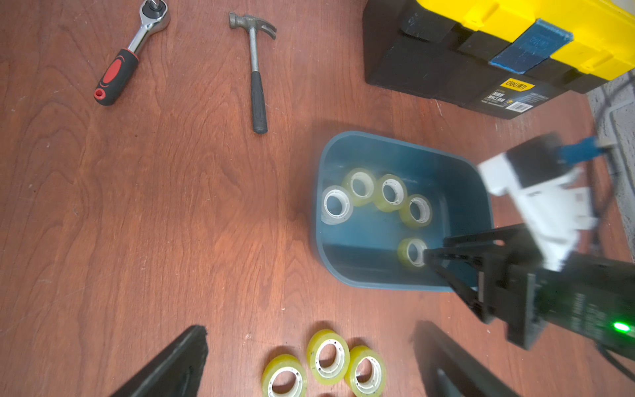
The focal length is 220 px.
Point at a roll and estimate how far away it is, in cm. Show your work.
Pixel: (329, 375)
Edge pixels: (308, 364), (348, 348)
Size in pixels = √((348 - 308)² + (364 - 348)²) = 43 px
Actual size ≈ 4.8 cm
Depth = focal length × actual size / size in pixels = 220 × 4.8 / 43 = 24.6 cm
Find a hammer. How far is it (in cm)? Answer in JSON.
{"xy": [252, 23], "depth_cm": 31.9}
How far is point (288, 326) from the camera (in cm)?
26.2
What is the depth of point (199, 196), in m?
0.264
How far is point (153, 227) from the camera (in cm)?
24.5
